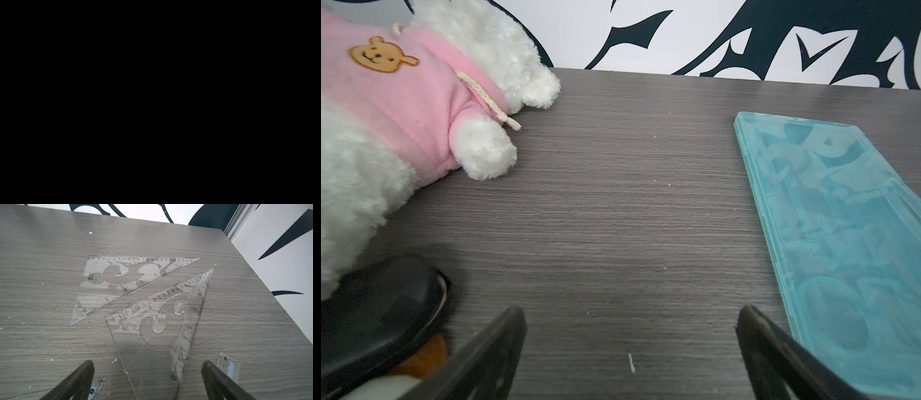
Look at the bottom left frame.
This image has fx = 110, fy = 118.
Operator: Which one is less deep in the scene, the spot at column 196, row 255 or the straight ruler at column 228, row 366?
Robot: straight ruler at column 228, row 366
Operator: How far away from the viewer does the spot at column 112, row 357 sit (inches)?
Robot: 5.1
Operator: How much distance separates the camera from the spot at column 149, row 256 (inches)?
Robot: 9.7
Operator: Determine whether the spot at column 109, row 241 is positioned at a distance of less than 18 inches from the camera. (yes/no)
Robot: Yes
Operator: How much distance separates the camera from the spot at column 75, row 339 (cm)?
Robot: 13.6
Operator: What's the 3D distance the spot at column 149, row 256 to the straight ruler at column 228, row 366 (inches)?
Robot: 9.0
